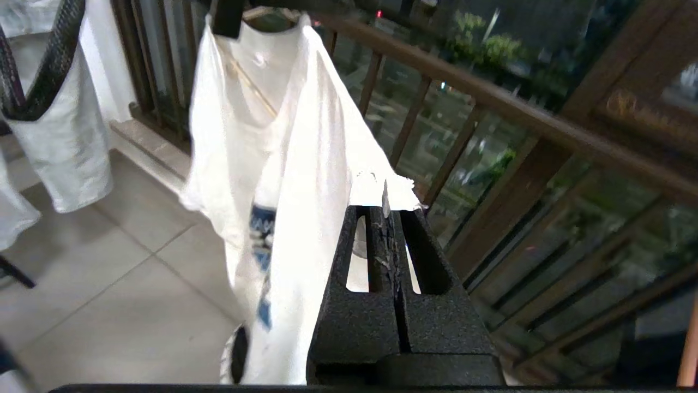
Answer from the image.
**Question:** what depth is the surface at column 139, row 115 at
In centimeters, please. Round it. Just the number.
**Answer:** 153

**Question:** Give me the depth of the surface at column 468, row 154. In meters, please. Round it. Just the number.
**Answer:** 0.83

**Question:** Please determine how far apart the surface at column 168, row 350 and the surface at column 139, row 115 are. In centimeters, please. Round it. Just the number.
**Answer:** 99

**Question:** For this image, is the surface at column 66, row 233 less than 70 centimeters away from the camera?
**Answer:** No

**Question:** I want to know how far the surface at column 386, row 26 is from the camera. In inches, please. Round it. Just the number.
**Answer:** 30

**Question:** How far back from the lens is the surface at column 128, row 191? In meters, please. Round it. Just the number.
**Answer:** 1.63

